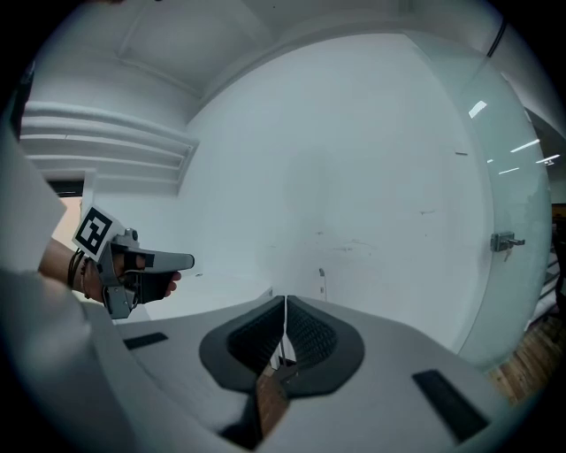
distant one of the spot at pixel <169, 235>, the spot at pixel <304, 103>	spot at pixel <169, 235>
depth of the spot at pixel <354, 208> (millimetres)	557
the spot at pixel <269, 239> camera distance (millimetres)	766
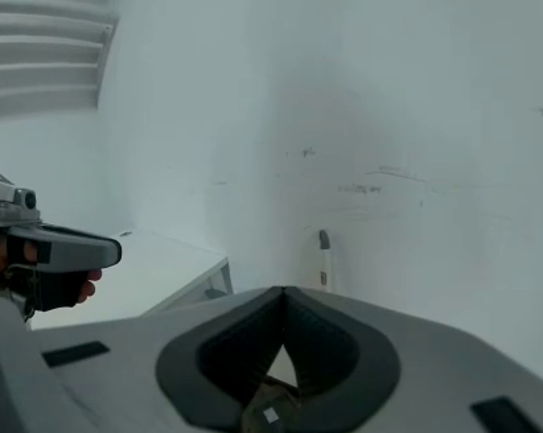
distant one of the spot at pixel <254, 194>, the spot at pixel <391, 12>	spot at pixel <254, 194>
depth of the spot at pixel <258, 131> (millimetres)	449
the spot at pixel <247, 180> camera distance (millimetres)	518
